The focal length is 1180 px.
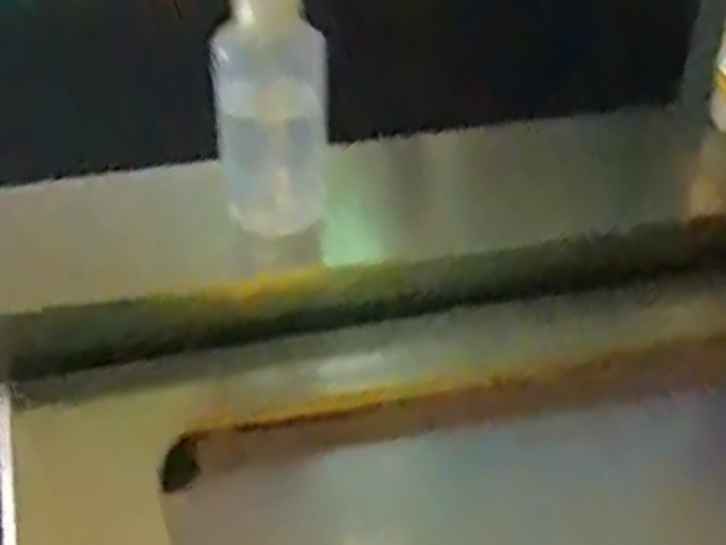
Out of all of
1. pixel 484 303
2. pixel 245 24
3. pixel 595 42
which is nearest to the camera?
pixel 245 24

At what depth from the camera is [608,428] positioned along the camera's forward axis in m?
0.89

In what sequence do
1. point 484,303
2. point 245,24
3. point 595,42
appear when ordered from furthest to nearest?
1. point 595,42
2. point 484,303
3. point 245,24

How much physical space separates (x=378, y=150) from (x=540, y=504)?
0.47m

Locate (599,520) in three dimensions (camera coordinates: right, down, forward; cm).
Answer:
(17.8, 18.7, 90.3)

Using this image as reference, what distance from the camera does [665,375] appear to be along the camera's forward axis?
35.47 inches

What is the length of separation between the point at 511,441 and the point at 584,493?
0.08 metres

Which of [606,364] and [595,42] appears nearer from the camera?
[606,364]

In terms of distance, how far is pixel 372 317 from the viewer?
822mm

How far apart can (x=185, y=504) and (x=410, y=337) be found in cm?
19.6

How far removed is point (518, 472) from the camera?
87.9 centimetres

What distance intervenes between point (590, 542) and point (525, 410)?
0.411 ft

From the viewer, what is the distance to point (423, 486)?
2.841ft

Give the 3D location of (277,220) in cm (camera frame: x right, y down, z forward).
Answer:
(-6.1, -3.7, 84.0)

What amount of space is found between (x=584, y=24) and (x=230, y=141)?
1.950 feet

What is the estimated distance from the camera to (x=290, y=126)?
2.578 ft

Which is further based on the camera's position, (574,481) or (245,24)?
(574,481)

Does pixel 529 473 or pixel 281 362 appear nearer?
pixel 281 362

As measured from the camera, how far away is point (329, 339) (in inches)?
31.93

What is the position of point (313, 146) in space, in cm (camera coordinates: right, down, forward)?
(-3.5, -8.8, 82.6)

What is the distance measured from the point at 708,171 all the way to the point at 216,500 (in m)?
0.45

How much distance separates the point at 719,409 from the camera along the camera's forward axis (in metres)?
0.91

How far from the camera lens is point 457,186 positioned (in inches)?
51.77
